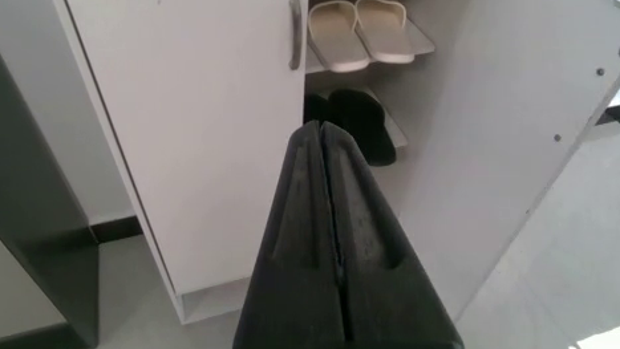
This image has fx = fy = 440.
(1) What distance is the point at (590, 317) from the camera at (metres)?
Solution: 0.984 m
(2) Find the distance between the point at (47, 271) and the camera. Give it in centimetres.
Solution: 67.2 cm
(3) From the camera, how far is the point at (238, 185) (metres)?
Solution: 0.629 m
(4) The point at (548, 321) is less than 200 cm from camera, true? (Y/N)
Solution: Y
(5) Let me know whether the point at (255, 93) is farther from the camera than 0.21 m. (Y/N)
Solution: Y
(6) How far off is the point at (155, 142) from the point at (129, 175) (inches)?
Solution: 2.4 in
